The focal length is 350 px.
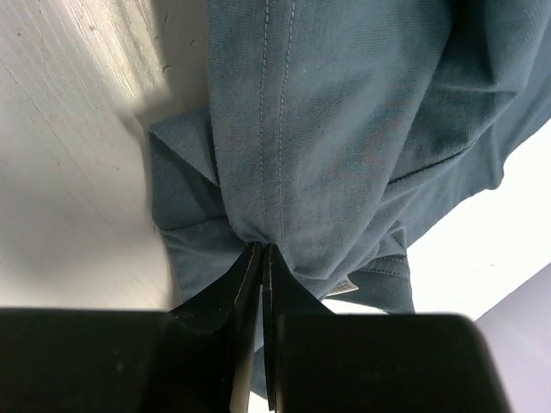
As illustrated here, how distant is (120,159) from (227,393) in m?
0.093

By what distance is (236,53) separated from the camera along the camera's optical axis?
0.302ft

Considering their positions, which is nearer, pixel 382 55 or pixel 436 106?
pixel 382 55

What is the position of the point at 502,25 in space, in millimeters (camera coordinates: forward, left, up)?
(98, -63, 51)

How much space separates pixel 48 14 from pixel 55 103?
2.4 centimetres

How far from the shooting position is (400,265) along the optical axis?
0.686ft

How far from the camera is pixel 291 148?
0.358 feet

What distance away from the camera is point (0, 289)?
129mm

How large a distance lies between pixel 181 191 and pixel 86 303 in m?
0.069

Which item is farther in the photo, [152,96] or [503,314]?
[503,314]

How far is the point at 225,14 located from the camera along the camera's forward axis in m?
0.087

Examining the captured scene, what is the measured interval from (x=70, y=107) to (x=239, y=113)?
0.054 m

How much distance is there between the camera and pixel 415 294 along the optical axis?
344 millimetres

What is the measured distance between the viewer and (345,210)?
0.430ft

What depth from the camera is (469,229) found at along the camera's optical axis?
1.057 feet

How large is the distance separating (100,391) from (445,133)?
0.134 metres

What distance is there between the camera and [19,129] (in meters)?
0.105

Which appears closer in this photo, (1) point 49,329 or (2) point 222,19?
(1) point 49,329

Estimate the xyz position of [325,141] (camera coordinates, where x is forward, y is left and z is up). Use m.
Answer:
(0.112, -0.016, 0.020)

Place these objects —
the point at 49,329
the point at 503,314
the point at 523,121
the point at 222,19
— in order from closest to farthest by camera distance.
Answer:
the point at 49,329
the point at 222,19
the point at 523,121
the point at 503,314

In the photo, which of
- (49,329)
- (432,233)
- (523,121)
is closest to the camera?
(49,329)

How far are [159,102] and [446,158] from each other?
107mm

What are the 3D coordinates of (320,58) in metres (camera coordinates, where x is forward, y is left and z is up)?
(0.096, -0.012, 0.040)
